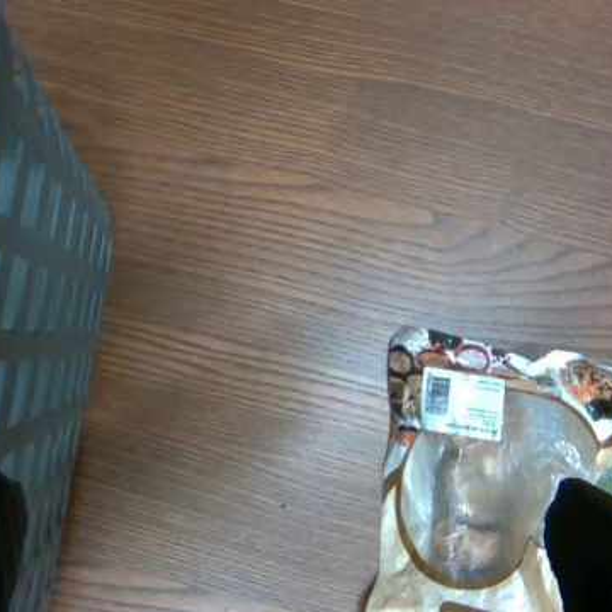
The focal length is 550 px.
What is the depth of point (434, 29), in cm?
39.7
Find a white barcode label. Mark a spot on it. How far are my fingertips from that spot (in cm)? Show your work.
Where the fingertips would meet: at (275, 503), depth ≈ 9.5 cm
White barcode label: at (461, 396), depth ≈ 34.0 cm
Ahead = object depth - fingertip depth = 34.0 - 9.5 = 24.5 cm
Right of the fingertips ≈ 11.2 cm
Down from the fingertips ≈ 2.1 cm
Total distance = √(ahead² + right² + down²) = √(24.5² + 11.2² + 2.1²) = 27.0 cm
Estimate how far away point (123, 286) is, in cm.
37.8
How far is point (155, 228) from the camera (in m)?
0.382
